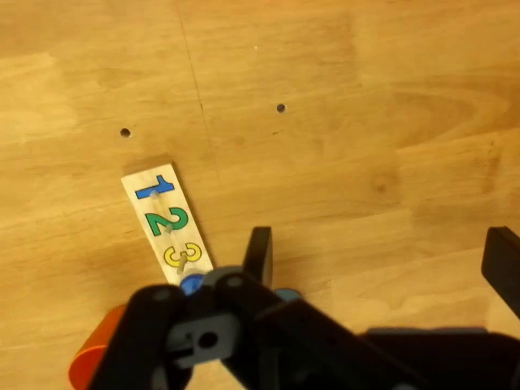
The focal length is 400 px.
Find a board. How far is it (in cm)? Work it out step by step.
Pixel: (153, 186)
Endpoints: (145, 170), (192, 279)
Apparent size = √((192 − 145)² + (279 − 170)²) = 119 px
Real size ≈ 13.4 cm
Distance = focal length × real size / apparent size = 400 × 13.4 / 119 = 45.0 cm
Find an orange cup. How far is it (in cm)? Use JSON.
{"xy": [83, 364], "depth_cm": 40.7}
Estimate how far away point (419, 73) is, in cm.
42.7
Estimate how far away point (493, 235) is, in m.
0.15
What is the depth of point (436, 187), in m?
0.48
